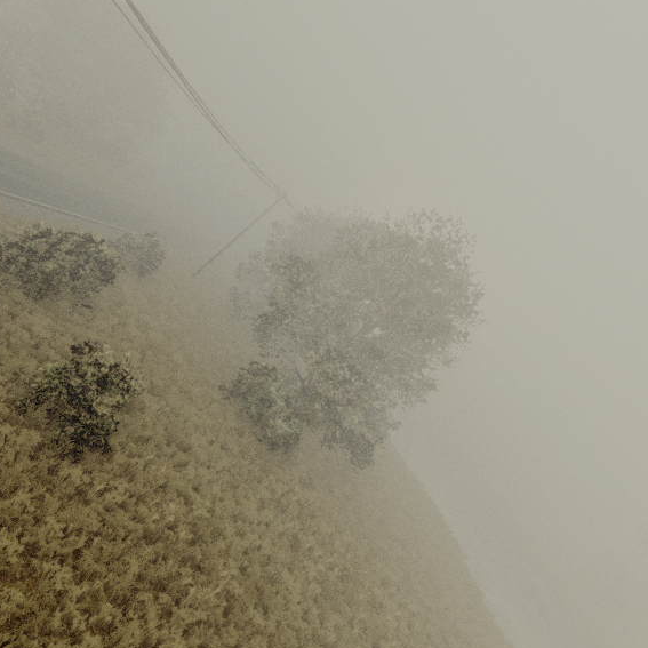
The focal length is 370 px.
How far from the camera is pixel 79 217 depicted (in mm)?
25455

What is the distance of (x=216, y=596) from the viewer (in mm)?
10216

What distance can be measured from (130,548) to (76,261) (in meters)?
11.3

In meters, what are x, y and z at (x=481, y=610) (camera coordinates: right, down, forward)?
(9.76, 17.73, 23.16)

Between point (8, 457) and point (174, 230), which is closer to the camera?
point (8, 457)

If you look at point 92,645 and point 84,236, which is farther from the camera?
point 84,236

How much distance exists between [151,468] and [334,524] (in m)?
9.40

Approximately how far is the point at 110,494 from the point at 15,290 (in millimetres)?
8796

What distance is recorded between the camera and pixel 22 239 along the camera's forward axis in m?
13.8

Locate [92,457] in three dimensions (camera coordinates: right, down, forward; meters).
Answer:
(-6.60, 3.80, 10.45)

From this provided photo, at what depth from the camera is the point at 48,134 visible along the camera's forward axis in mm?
34668

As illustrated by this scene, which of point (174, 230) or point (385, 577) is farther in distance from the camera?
point (174, 230)

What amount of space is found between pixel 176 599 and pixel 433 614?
47.2ft

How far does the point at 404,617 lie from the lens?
15.9 metres

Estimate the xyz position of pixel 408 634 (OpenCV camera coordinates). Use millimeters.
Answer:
(3527, 12959, 15613)

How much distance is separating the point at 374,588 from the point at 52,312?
1768 centimetres

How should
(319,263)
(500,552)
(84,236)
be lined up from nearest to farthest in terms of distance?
1. (84,236)
2. (319,263)
3. (500,552)

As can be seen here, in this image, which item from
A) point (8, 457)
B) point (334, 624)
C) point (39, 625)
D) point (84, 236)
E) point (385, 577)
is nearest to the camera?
point (39, 625)

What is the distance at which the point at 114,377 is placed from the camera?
35.2 feet

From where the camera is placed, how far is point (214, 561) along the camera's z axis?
10715mm
